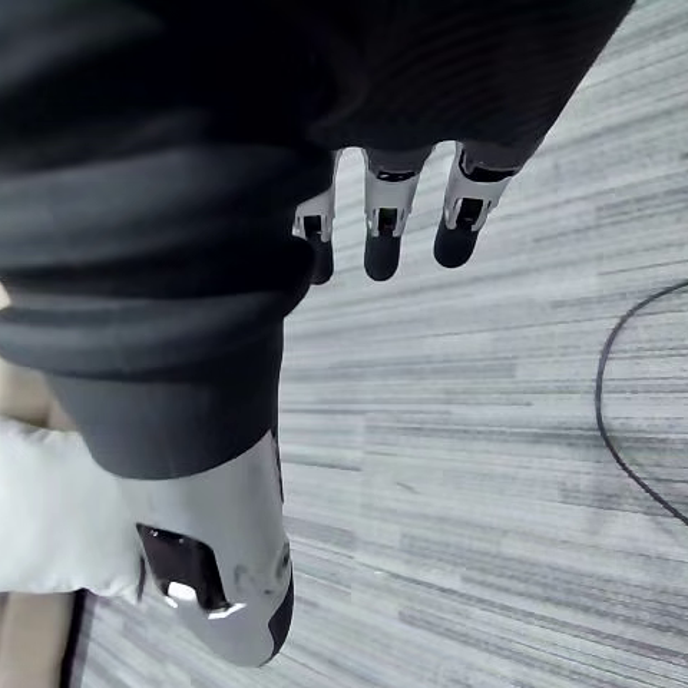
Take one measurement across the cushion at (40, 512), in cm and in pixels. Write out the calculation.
Real size ≈ 39.6 cm
Edge pixels: (40, 429), (40, 592)
Apparent size = 592 - 429 = 163 px
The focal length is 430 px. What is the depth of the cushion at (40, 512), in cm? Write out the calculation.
Depth = focal length × real size / apparent size = 430 × 39.6 / 163 = 104.5 cm
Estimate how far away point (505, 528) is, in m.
0.606
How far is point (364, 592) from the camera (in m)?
0.716
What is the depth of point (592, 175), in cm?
63.0
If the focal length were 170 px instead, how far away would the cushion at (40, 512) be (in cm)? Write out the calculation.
Depth = focal length × real size / apparent size = 170 × 39.6 / 163 = 41.3 cm
